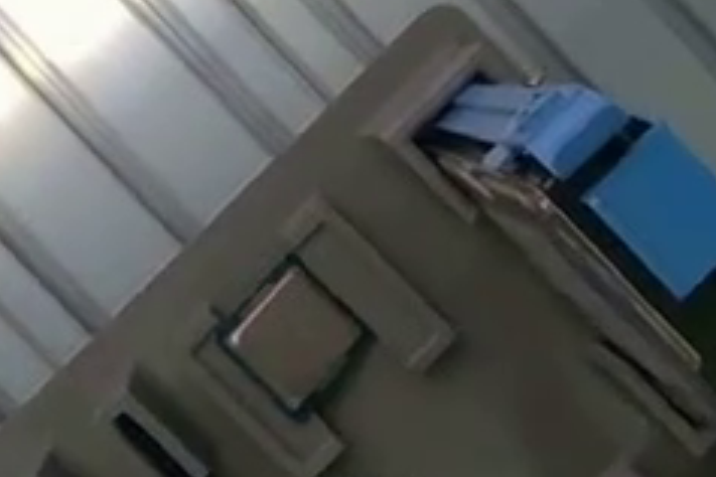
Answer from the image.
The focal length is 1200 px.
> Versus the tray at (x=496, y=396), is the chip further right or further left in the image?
left
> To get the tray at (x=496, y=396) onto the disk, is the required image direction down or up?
up
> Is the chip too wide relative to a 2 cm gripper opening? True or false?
true
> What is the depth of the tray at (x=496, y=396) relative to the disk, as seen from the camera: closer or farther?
farther
